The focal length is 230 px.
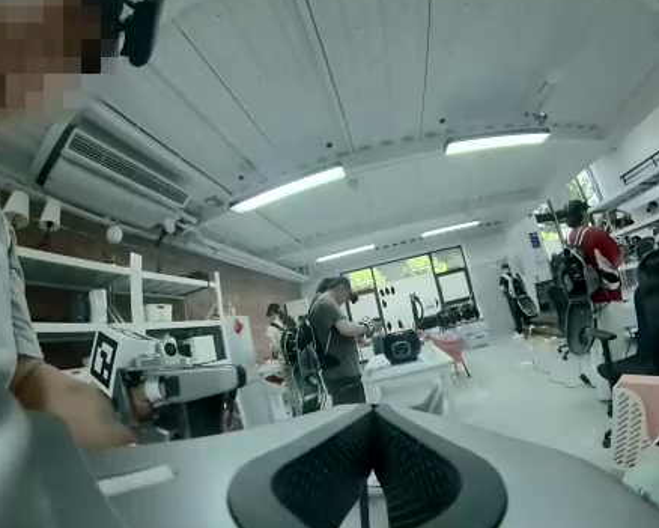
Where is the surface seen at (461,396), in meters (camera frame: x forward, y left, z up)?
(2.007, -1.454, -1.498)

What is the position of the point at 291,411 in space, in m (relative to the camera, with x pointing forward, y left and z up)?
(2.950, 0.641, -2.127)

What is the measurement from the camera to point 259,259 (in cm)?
394.3

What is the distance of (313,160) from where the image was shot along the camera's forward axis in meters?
2.405

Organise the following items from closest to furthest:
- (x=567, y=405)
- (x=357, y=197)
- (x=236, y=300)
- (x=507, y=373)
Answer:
(x=567, y=405) < (x=507, y=373) < (x=357, y=197) < (x=236, y=300)

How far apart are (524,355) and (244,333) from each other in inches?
158.54

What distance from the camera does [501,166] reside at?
261.7cm

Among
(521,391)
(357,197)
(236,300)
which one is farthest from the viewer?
(236,300)

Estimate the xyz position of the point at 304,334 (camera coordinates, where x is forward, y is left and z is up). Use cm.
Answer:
(148.7, 17.6, -46.9)

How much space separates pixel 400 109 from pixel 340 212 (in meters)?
1.934

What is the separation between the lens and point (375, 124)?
199.6 centimetres

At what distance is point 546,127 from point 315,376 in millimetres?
3624

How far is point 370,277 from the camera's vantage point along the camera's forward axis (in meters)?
4.728

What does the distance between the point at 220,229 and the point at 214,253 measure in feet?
1.361

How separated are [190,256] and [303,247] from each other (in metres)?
1.928

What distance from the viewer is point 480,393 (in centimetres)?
190.3

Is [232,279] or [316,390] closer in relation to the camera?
[316,390]

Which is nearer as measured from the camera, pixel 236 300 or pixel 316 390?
pixel 316 390

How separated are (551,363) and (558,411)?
1.271 m

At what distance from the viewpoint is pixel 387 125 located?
201.5 centimetres

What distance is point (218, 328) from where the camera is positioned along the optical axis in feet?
8.072

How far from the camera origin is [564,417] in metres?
0.904

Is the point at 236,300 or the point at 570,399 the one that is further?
the point at 236,300
